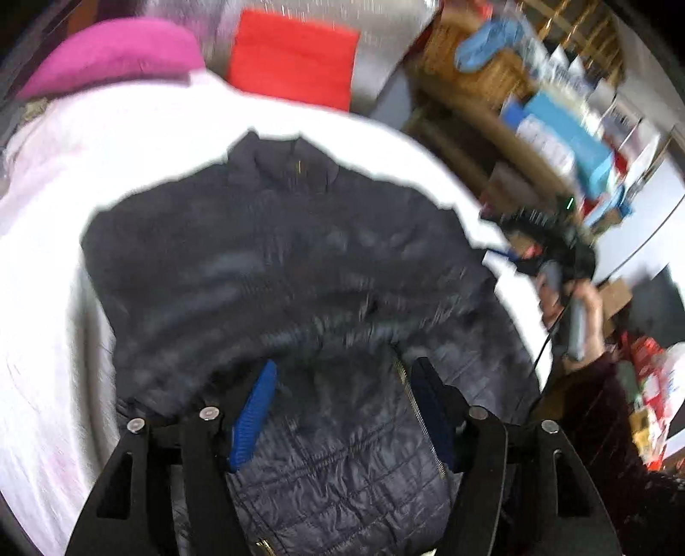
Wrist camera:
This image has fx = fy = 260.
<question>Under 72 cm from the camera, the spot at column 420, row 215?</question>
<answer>yes</answer>
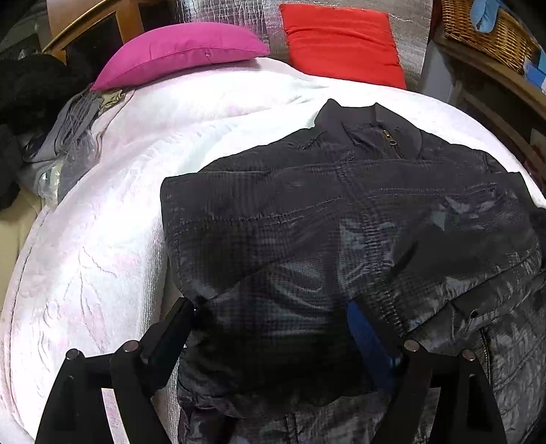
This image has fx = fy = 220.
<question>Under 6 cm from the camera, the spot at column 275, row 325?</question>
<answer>no</answer>
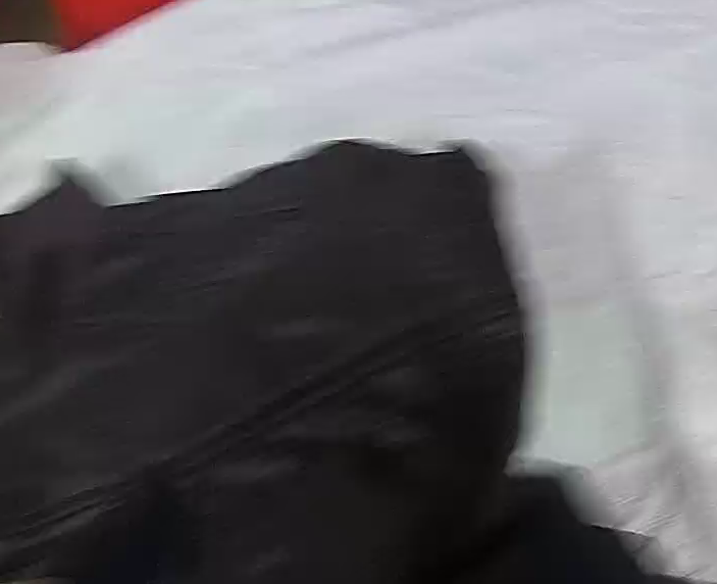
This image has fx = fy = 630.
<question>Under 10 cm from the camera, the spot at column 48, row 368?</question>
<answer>no</answer>
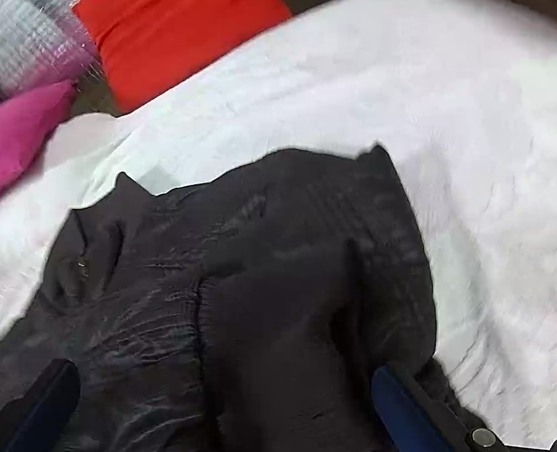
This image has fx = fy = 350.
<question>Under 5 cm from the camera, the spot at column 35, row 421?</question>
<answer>no</answer>
